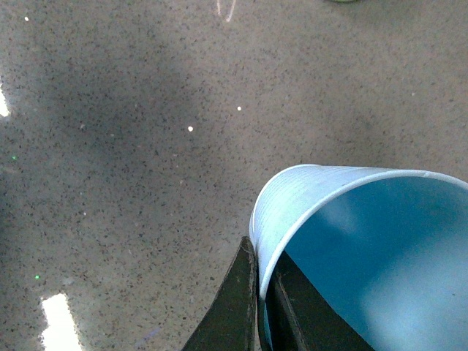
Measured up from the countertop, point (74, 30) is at 0.0 inches.
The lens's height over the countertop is 10.3 inches.
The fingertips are 6.3 inches off the countertop.
